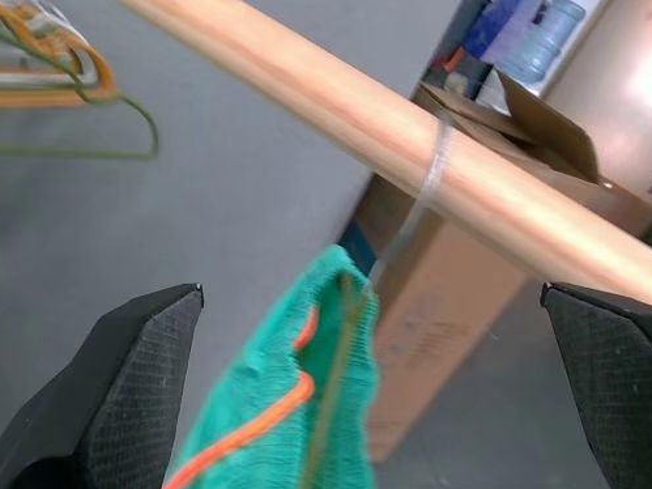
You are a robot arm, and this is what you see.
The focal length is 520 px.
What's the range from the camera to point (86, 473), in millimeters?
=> About 60mm from the camera.
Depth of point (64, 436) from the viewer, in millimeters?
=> The camera is 59mm from point (64, 436).
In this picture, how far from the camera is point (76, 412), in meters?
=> It's about 0.062m away.
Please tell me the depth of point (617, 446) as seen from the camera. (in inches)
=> Around 3.2in.
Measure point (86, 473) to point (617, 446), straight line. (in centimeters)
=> Looks like 7.8cm.
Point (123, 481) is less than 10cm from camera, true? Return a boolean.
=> true
